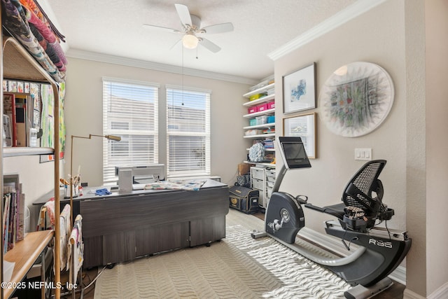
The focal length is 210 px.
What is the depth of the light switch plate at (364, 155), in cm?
223.0
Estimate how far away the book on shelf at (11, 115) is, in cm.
93.8
